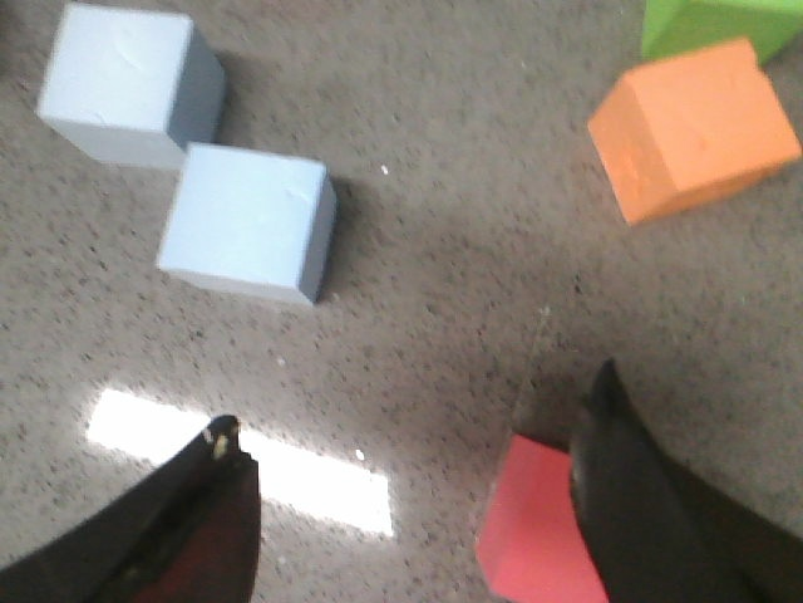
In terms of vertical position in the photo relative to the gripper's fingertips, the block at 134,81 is further up.
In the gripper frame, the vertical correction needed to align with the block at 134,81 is 5.9cm up.
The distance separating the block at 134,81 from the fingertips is 23.9cm.
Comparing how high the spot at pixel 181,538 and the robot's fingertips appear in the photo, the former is lower.
